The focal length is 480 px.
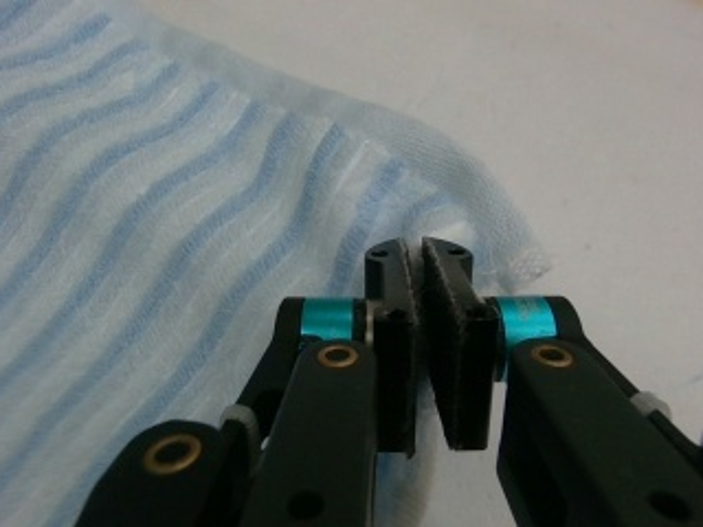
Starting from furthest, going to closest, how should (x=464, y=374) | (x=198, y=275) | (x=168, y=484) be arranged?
(x=198, y=275), (x=464, y=374), (x=168, y=484)

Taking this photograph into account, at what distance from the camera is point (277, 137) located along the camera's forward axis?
0.17 m

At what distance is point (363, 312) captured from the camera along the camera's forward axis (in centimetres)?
8.2

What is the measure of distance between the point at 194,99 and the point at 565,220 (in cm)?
14.3

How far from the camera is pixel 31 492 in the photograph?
0.10m

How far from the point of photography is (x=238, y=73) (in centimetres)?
18.6

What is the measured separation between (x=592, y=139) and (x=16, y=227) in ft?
0.69

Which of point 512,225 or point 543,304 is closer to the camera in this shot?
point 543,304

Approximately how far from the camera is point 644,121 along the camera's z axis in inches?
7.40

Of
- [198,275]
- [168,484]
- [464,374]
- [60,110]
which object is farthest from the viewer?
[60,110]

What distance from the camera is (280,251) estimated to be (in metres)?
0.14

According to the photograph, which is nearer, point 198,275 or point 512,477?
point 512,477

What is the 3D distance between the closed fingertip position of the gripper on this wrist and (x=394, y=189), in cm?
4.3

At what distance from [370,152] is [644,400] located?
112 millimetres

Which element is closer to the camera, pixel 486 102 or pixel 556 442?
pixel 556 442

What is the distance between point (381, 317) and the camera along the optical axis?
79mm

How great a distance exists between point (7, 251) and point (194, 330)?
7.8cm

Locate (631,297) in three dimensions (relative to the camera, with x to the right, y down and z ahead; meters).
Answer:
(0.090, 0.011, 0.151)

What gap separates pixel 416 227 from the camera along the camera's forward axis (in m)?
0.14

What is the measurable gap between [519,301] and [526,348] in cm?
1.4

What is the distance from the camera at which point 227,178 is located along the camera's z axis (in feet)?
0.53

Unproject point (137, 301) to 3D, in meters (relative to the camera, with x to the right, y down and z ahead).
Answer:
(-0.059, 0.011, 0.133)

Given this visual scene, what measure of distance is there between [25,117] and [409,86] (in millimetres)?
145

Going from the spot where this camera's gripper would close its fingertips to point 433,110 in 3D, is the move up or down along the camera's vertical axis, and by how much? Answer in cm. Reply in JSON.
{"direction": "up", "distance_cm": 6.8}

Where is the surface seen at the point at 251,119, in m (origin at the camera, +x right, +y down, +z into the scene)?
(-0.036, -0.052, 0.174)

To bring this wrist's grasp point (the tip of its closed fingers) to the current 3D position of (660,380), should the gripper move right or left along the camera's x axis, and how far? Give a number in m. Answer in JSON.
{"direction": "right", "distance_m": 0.079}

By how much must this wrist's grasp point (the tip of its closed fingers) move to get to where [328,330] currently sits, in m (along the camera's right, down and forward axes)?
(-0.016, 0.005, -0.031)
